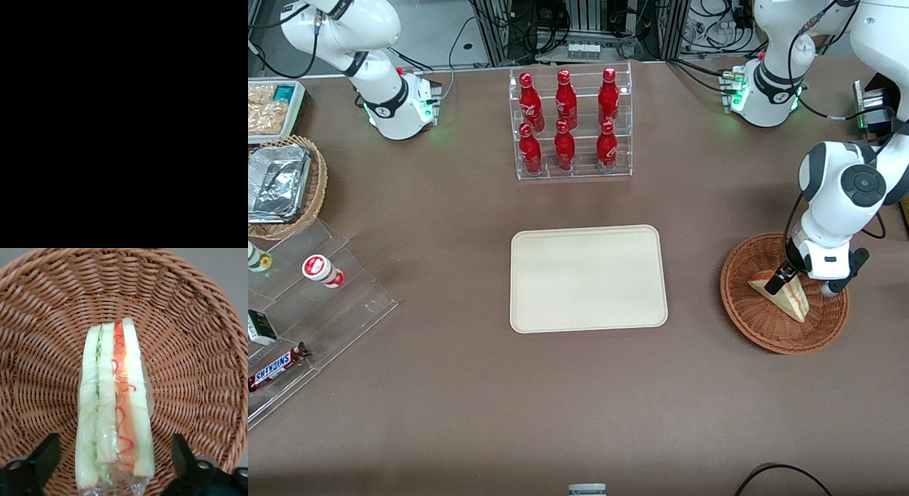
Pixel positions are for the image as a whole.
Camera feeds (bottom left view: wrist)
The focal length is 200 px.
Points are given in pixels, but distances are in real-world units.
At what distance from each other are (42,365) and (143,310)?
12.7cm

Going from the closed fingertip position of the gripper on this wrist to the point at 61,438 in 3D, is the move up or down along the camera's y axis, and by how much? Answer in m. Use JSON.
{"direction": "down", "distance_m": 0.022}

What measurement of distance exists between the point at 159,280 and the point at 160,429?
0.532ft

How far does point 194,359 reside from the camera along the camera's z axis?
0.225m

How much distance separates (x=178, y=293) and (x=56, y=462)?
0.604 feet

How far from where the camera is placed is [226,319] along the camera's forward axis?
18.4 centimetres

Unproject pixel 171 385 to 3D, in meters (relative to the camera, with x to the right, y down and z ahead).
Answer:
(0.055, 0.016, 0.229)

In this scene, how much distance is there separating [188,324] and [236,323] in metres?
0.048

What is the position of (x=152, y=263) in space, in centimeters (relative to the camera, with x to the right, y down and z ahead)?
(2.7, -10.1, 18.5)

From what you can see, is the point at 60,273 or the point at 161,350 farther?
the point at 161,350

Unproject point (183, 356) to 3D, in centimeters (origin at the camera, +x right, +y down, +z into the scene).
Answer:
(6.8, -1.8, 22.5)

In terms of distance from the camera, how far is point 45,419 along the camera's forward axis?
229 millimetres

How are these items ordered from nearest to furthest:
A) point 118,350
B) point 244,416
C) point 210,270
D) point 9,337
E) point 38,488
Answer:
point 38,488
point 118,350
point 244,416
point 9,337
point 210,270

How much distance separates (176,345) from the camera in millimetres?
222

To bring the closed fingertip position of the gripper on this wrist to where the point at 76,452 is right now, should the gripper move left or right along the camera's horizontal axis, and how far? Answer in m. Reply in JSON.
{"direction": "left", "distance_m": 0.026}

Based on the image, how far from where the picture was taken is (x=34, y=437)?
22.9 centimetres

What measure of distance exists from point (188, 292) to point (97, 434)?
153mm

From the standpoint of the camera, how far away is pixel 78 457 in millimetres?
127

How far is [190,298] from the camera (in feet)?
0.642

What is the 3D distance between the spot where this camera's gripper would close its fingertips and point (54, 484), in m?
0.114

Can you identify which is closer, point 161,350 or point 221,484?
point 221,484

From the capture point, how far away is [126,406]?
13.7cm

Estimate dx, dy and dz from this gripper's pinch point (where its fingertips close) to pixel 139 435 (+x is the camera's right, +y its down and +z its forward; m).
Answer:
(0.015, -0.013, -0.034)

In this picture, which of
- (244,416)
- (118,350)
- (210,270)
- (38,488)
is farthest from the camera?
(210,270)

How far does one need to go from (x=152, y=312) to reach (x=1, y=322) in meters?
0.152

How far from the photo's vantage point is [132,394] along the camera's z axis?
0.143m

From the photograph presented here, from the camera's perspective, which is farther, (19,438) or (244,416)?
(19,438)
